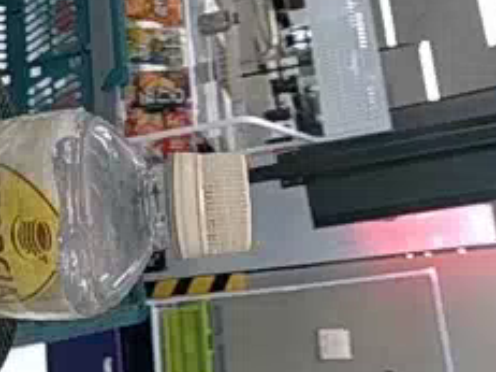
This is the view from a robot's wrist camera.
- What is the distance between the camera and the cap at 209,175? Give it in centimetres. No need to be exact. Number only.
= 14
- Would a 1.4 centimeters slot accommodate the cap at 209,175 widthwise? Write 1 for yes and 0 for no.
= 0
